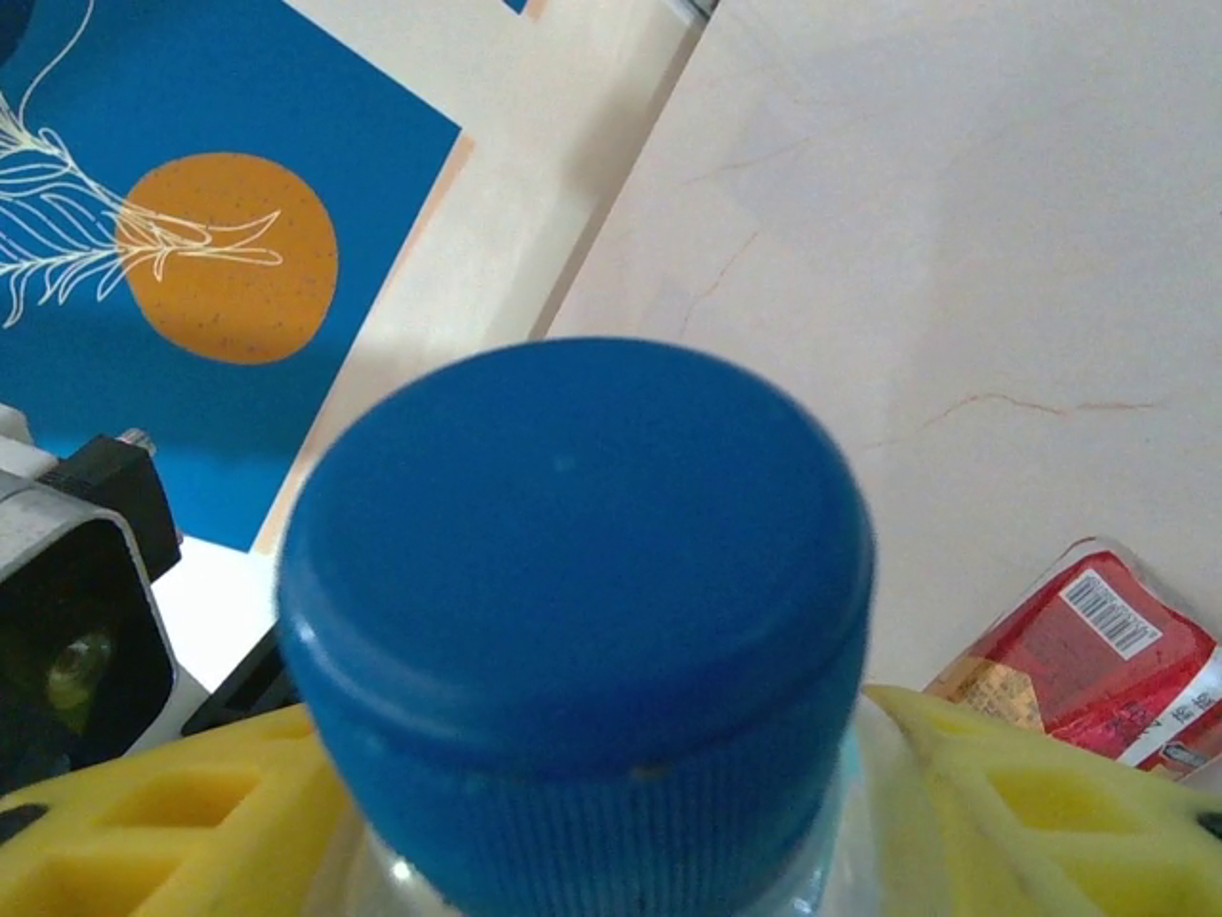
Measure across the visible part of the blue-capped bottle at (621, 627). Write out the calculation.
Actual size ≈ 4.6 cm
Edges: (279, 627), (867, 627)
Size in the image = 867 - 279 = 588 px
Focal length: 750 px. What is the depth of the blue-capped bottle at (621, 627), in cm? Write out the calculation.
Distance = focal length · actual size / size in the image = 750 · 4.6 / 588 = 5.9 cm
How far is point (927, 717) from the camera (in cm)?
8.3
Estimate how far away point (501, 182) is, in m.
0.666
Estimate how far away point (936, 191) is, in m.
0.385
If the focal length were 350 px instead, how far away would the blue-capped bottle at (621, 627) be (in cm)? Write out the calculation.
Distance = focal length · actual size / size in the image = 350 · 4.6 / 588 = 2.7 cm
